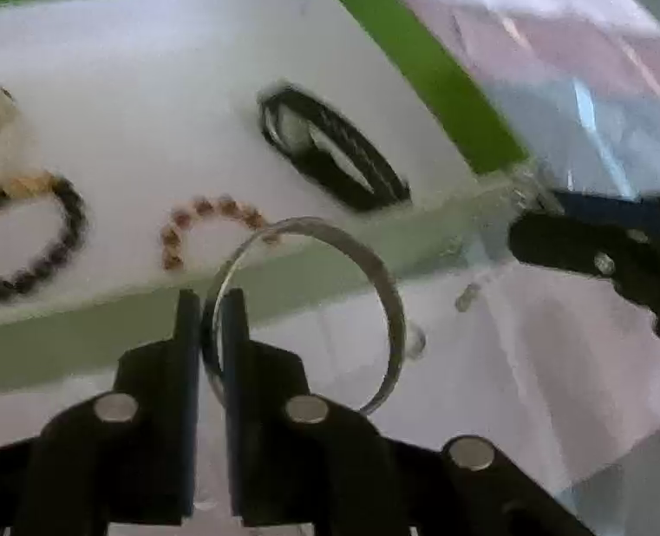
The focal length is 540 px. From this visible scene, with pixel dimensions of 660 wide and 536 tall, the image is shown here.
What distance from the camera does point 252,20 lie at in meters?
0.328

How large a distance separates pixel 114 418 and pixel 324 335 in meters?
0.168

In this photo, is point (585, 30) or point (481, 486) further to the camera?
point (585, 30)

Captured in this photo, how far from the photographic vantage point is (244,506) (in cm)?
7.6

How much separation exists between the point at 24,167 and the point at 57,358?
4.55 inches

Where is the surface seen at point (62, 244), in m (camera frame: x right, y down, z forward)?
(-0.117, -0.008, 0.215)

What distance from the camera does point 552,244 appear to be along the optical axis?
17.4cm

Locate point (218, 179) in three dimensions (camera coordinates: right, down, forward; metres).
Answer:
(-0.057, -0.045, 0.264)

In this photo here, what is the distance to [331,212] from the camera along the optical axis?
27.7 cm

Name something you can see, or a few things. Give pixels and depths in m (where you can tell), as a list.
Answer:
- green-walled white-floored box (416, 70): 0.281 m
- thin silver bangle (386, 304)

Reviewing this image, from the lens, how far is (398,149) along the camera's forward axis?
313 millimetres

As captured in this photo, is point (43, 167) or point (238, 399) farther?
point (43, 167)

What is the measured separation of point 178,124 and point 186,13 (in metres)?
0.085

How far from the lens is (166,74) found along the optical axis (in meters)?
0.285

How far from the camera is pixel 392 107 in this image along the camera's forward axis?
1.016 ft

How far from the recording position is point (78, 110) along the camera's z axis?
254 millimetres

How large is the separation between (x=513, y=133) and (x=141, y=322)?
0.185 metres
